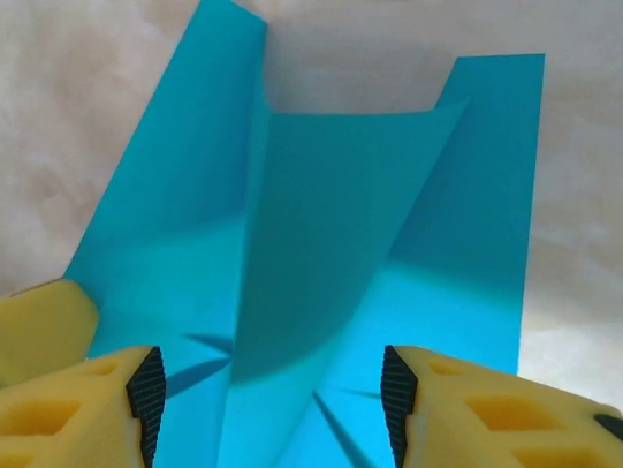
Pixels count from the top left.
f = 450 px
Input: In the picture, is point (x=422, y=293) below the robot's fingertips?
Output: No.
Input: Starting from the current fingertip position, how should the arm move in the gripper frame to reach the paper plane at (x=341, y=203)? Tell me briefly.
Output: Head 1.9 cm to the right, 1.6 cm up and 4.4 cm forward.
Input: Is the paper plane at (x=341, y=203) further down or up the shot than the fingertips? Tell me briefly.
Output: The paper plane at (x=341, y=203) is further up in the shot.
